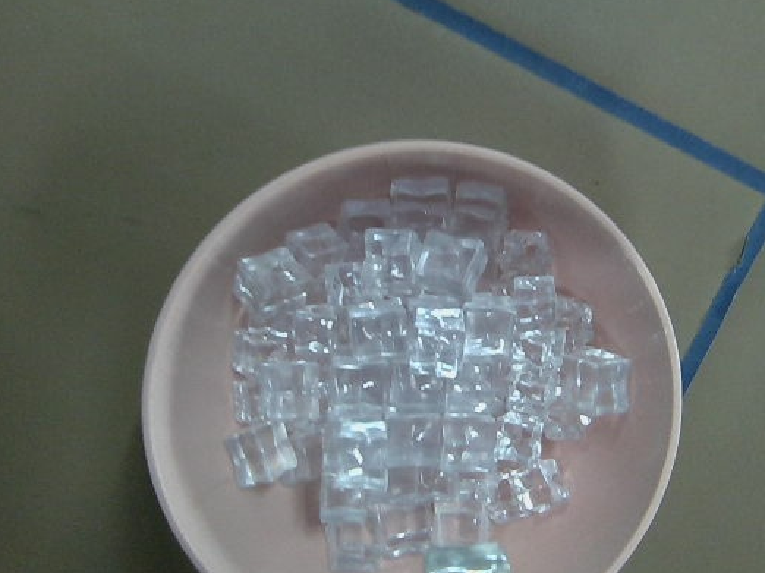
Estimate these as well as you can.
Side to side, the width of the ice seen at (261,455) is about 27 millimetres.
